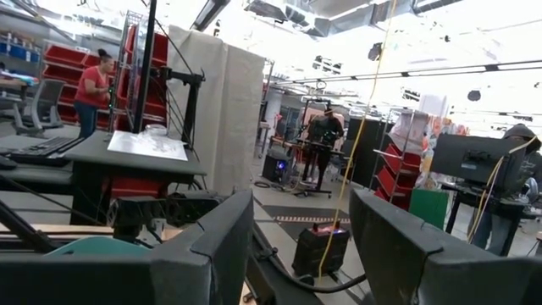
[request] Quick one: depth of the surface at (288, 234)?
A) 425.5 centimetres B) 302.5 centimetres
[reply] B) 302.5 centimetres
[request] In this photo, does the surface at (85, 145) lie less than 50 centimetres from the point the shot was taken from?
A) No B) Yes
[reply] A) No
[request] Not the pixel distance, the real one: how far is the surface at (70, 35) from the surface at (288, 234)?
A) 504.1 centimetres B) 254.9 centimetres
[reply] A) 504.1 centimetres
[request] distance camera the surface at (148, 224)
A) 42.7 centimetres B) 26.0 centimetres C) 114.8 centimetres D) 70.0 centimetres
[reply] D) 70.0 centimetres
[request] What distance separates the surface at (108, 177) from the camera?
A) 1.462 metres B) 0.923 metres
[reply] B) 0.923 metres
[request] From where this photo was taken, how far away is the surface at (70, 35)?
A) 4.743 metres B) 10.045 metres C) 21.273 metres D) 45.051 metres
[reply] A) 4.743 metres
